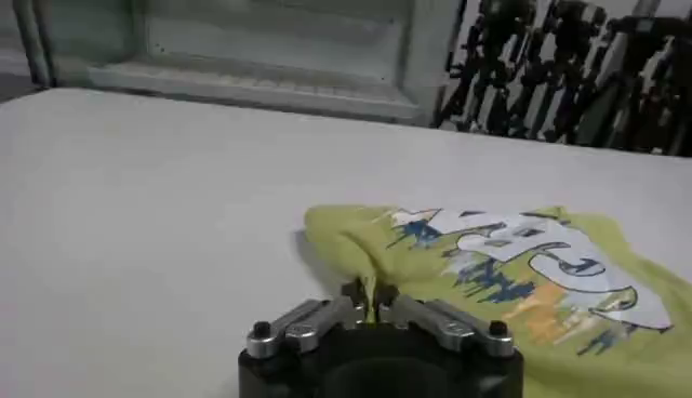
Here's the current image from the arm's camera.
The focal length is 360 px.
The spot at pixel (423, 34) or the spot at pixel (169, 274): which one is nearer the camera?

The spot at pixel (169, 274)

Say how far the spot at pixel (328, 210) is from the spot at pixel (423, 34). I need it in meters.

Roughly 0.949 m

Say whether the spot at pixel (303, 129) sits closer to the lens than the spot at pixel (675, 41) does.

Yes

Is the spot at pixel (328, 210) nearer to the camera than the spot at pixel (278, 43), or the other way round?

The spot at pixel (328, 210)

